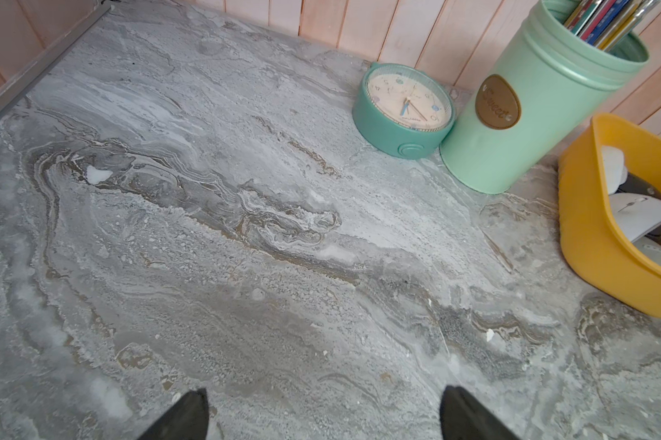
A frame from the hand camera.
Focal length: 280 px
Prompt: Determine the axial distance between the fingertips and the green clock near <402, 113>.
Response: about 29.3 centimeters

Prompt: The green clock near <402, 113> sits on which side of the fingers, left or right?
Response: right

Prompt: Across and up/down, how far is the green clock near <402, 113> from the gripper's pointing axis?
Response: right by 9.1 centimeters / up by 6.3 centimeters

